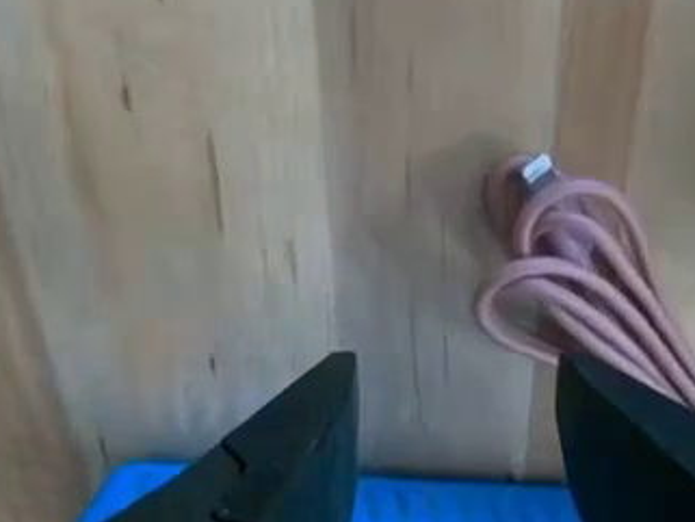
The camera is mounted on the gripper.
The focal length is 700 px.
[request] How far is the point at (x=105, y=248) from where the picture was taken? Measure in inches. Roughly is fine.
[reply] The depth is 5 inches.
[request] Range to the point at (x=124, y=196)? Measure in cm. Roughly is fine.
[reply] 13 centimeters, roughly.
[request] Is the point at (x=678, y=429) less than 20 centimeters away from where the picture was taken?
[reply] yep
